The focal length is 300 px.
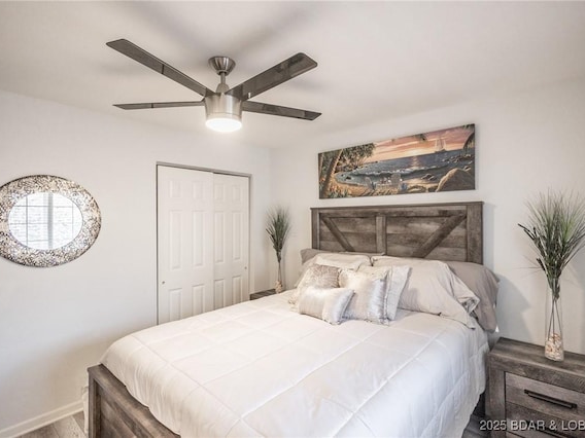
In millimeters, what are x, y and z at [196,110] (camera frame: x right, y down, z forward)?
(-883, -999, 2751)

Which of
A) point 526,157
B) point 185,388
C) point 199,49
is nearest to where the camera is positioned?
point 185,388

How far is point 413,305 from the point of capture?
2.35m

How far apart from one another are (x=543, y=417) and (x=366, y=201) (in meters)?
2.18

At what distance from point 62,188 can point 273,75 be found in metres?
2.18

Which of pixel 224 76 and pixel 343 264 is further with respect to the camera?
pixel 343 264

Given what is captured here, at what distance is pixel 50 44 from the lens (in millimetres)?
1709

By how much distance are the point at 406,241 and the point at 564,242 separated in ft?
3.87

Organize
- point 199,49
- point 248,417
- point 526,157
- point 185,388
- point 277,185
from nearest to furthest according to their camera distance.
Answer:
point 248,417 < point 185,388 < point 199,49 < point 526,157 < point 277,185

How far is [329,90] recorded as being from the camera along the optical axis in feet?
7.66

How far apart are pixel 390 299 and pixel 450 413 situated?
783mm

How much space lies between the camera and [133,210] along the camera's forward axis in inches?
117

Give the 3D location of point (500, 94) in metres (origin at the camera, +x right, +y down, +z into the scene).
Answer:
(1.69, -1.02, 2.39)

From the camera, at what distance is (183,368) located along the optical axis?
5.06 ft

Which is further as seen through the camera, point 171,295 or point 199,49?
point 171,295

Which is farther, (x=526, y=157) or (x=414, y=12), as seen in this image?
(x=526, y=157)

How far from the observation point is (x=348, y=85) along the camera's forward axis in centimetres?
225

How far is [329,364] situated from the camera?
1.56 meters

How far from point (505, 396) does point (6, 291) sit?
367cm

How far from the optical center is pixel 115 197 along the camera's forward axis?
2.86 m

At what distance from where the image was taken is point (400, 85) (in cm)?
225

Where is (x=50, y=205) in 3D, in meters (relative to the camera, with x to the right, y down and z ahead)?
(-1.99, -0.11, 2.48)

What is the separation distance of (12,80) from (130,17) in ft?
4.41
